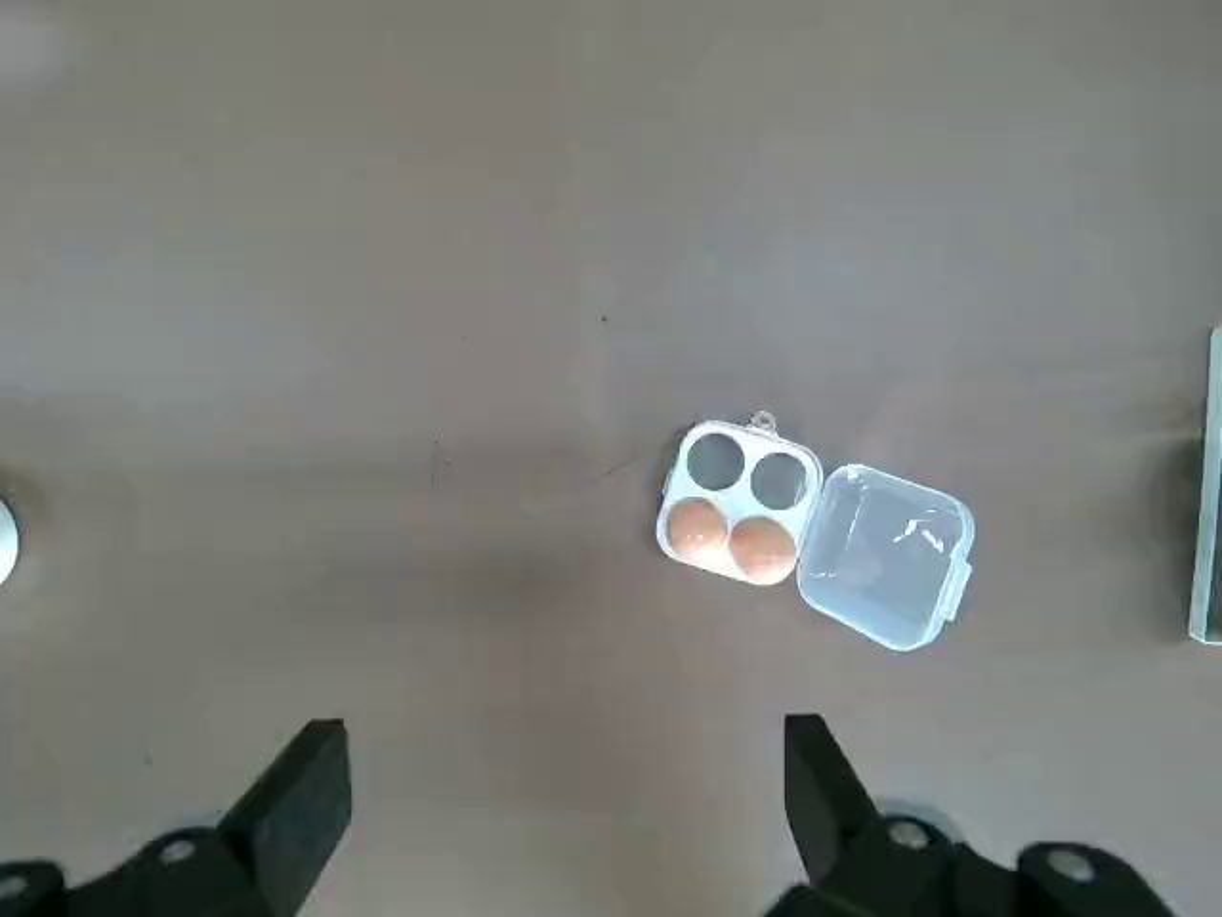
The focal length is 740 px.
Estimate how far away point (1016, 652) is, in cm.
54.8
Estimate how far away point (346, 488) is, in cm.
56.5
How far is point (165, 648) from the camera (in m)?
0.589
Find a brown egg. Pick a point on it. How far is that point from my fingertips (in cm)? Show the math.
Where the fingertips would meet: at (573, 721), depth ≈ 15.6 cm
Brown egg: at (760, 545), depth ≈ 48.7 cm
Forward = object depth - fingertip depth = 48.7 - 15.6 = 33.1 cm
Right of the fingertips ≈ 10.5 cm
Down from the fingertips ≈ 0.0 cm
Distance = √(forward² + right² + down²) = √(33.1² + 10.5² + 0.0²) = 34.7 cm
